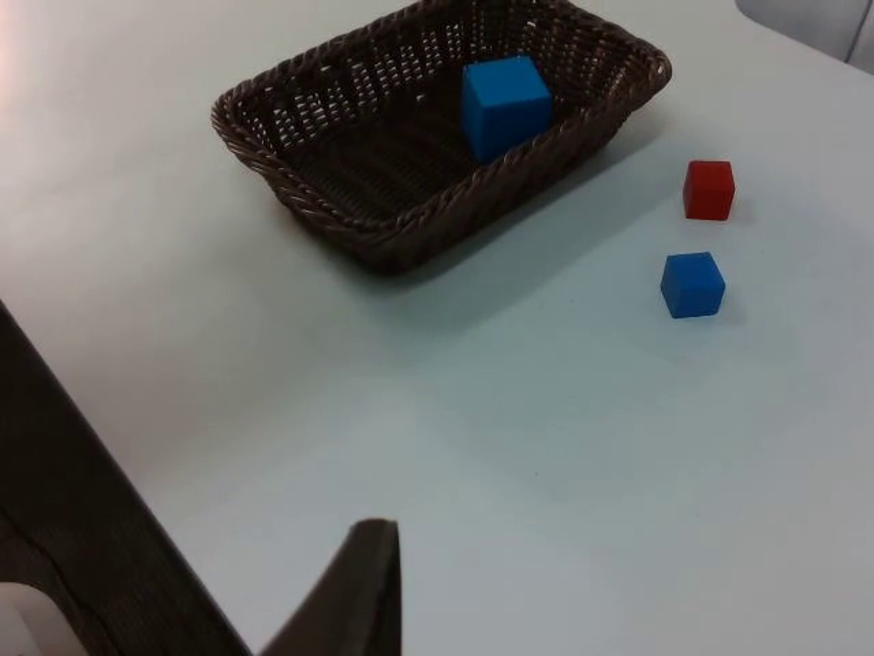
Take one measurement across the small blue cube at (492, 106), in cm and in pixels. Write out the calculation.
Actual size ≈ 6.6 cm
Edge pixels: (462, 121), (543, 81)
Apparent size = √((543 − 462)² + (121 − 81)²) = 90 px
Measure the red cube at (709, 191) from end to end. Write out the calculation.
Actual size ≈ 3.9 cm
Edge pixels: (709, 161), (709, 219)
Apparent size = 219 − 161 = 58 px
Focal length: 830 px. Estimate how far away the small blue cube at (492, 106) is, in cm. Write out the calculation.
Distance = focal length × actual size / apparent size = 830 × 6.6 / 90 = 60.9 cm
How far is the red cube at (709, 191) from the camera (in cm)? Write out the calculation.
Distance = focal length × actual size / apparent size = 830 × 3.9 / 58 = 55.8 cm
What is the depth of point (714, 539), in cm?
42.7
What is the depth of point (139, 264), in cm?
56.4
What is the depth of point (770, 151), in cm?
64.5
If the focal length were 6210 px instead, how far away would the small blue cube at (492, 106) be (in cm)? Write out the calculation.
Distance = focal length × actual size / apparent size = 6210 × 6.6 / 90 = 455.4 cm
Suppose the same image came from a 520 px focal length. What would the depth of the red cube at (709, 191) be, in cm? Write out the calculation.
Distance = focal length × actual size / apparent size = 520 × 3.9 / 58 = 35.0 cm
